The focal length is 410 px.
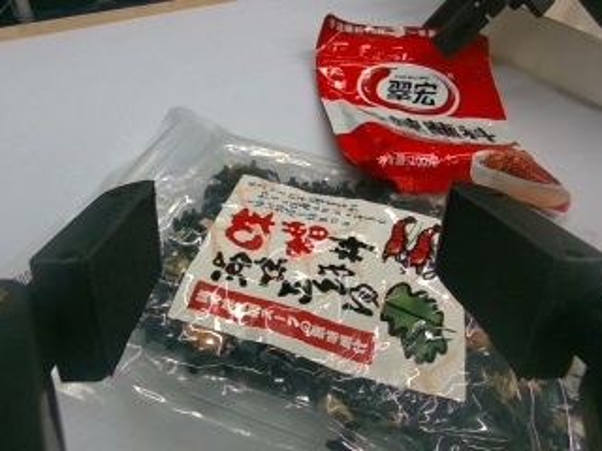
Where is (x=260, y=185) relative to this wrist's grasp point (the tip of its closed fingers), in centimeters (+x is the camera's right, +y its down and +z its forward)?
(-2.1, -1.8, 12.2)

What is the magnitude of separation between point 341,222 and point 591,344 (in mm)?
143

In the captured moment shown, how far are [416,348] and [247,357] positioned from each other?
6.7cm

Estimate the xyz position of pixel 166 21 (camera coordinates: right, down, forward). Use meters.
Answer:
(-0.134, -0.203, 0.396)

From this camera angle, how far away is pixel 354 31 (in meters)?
0.37

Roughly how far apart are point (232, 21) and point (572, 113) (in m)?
0.33

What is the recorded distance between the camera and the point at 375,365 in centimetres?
16.1

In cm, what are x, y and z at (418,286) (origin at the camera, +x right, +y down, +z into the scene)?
(5.2, 2.7, 18.6)

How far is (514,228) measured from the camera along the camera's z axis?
0.285 feet

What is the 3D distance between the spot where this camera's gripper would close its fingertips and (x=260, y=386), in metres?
0.08

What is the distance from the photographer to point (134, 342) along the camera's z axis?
6.24 inches

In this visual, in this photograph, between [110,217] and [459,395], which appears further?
[459,395]

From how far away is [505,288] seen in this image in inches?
3.53

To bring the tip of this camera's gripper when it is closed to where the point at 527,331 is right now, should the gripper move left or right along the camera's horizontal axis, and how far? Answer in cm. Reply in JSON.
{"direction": "right", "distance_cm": 4.7}

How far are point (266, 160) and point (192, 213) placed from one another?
0.07 meters

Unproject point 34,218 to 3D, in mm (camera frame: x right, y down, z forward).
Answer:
(-143, -4, 208)

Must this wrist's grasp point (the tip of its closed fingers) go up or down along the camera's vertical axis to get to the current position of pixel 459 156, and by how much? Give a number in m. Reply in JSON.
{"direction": "up", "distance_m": 0.036}

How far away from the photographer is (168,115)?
0.29 meters

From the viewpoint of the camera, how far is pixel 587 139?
345 millimetres

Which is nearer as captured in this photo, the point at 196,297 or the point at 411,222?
the point at 196,297

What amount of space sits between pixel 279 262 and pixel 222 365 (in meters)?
0.05

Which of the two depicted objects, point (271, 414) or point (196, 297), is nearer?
point (271, 414)

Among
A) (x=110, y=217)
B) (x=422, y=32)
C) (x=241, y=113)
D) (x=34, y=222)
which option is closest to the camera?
(x=110, y=217)

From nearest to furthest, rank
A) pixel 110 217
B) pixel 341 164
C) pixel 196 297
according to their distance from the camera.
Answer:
pixel 110 217 → pixel 196 297 → pixel 341 164

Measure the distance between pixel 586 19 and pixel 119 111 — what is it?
507 mm

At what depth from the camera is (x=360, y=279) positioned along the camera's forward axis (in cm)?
18.5

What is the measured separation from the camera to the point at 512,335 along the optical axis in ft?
0.29
